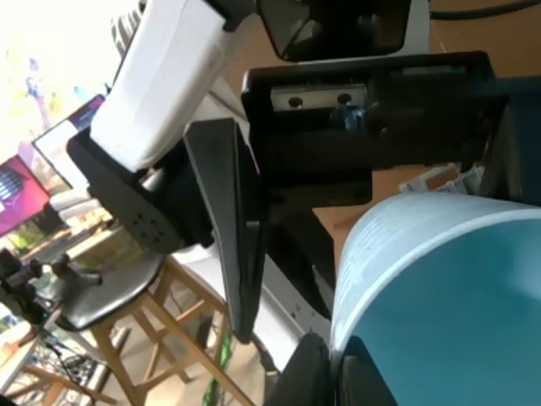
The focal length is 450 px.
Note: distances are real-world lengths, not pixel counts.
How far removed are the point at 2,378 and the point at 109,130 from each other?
1313 millimetres

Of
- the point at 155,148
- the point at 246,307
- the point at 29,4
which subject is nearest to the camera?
the point at 246,307

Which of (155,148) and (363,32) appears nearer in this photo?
(363,32)

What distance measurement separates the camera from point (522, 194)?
0.145 m

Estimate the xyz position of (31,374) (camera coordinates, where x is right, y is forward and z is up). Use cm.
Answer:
(-121.0, 250.9, -87.8)

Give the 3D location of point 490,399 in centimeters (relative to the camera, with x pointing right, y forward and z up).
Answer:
(6.2, 12.2, -5.6)

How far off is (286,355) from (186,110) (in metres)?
0.294

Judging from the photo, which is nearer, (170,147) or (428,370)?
(428,370)

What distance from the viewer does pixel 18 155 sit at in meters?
2.687

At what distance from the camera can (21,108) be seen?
2.612m

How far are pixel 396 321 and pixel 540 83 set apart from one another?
4.03 inches

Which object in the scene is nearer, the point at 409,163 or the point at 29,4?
the point at 409,163

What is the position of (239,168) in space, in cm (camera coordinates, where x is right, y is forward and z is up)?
(-1.1, 17.0, 1.3)

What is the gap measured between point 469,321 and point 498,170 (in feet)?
0.189

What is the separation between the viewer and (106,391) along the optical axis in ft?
8.789

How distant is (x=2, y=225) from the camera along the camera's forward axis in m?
2.804

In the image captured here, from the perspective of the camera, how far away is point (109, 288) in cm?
171.2

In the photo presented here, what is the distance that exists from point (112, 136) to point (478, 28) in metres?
0.707

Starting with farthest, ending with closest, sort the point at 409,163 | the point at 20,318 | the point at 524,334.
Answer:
the point at 20,318, the point at 409,163, the point at 524,334

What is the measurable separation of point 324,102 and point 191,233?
0.830ft

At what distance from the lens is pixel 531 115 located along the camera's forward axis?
0.151 metres

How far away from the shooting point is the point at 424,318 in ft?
0.502

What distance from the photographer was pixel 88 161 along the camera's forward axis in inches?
15.42
